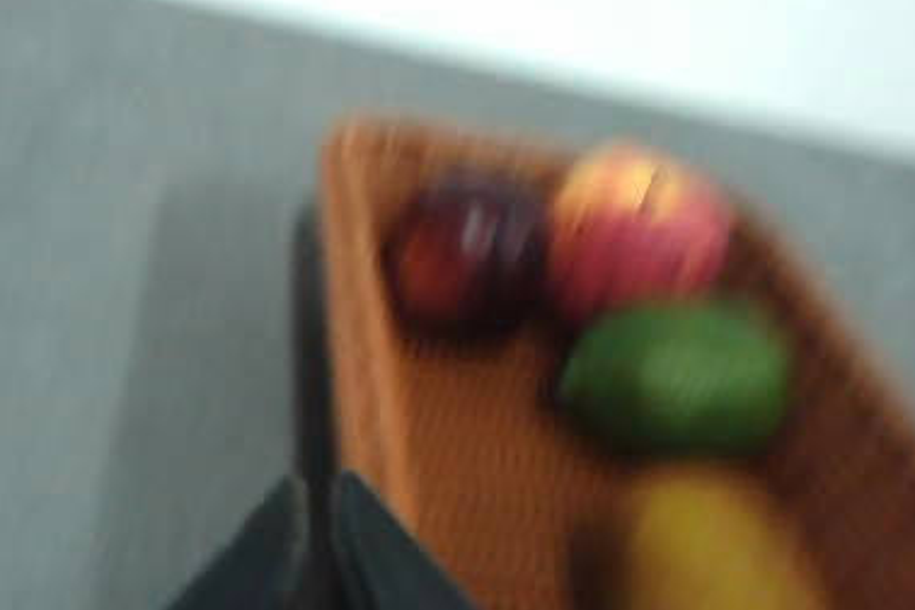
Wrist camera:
Operator: At what distance from the camera does the golden oval fruit appear?
Robot: approx. 27.7 centimeters
Operator: How much jaw opening does the green fruit at (x=671, y=373) require?
Robot: approx. 5.1 centimeters
Operator: What's the physical length of the green fruit at (x=671, y=373)?
Robot: approx. 7.7 centimeters
Operator: What's the depth to the wicker basket?
Robot: approx. 36.3 centimeters
Operator: Find the depth of the red apple.
Robot: approx. 40.4 centimeters
